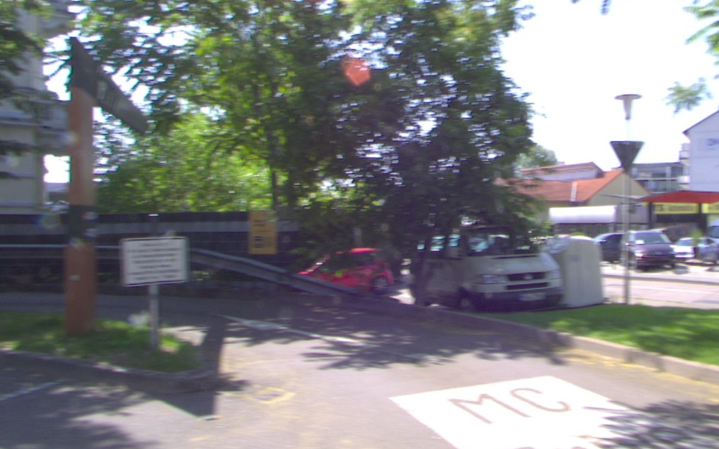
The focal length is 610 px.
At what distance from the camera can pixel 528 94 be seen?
12232 millimetres

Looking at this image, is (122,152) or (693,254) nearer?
(122,152)

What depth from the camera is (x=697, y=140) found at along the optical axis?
64.6m

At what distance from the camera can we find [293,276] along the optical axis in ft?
39.5

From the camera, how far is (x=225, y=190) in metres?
19.6

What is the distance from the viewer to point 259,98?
14.6m

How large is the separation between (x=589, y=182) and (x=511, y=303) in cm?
5517

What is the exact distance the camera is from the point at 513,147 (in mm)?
12061

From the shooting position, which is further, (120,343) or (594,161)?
(594,161)

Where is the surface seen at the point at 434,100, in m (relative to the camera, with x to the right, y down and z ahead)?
(1.52, -2.38, 12.14)

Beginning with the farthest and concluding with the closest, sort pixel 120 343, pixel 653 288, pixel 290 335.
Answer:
pixel 653 288 → pixel 290 335 → pixel 120 343

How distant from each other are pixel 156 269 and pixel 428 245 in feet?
18.5

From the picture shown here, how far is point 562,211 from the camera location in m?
50.2

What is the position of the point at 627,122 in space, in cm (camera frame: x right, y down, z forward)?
(586, -214, 1271)

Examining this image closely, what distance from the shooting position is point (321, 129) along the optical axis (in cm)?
1026

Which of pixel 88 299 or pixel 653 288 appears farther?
pixel 653 288

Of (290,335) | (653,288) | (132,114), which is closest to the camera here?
(290,335)

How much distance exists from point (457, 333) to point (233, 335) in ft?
9.61

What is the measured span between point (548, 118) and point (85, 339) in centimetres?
1030

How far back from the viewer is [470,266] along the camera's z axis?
11192 mm

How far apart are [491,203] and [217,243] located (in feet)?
19.8

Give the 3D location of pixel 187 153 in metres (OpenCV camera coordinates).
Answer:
(-4.94, -1.99, 18.82)

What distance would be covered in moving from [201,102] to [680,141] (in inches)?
2561
